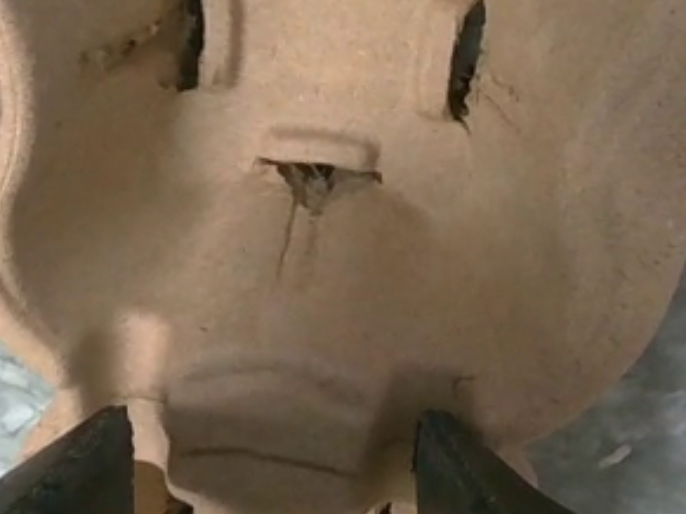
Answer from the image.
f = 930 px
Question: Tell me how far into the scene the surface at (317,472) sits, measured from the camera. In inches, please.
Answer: 5.6 in

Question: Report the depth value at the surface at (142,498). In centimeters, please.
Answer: 19.3 cm

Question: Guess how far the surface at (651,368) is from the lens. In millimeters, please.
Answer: 212 mm

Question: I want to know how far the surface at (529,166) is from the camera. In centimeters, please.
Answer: 13.4 cm

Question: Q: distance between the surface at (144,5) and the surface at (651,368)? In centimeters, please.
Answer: 13.7 cm

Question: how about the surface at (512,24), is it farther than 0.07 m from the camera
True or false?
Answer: true

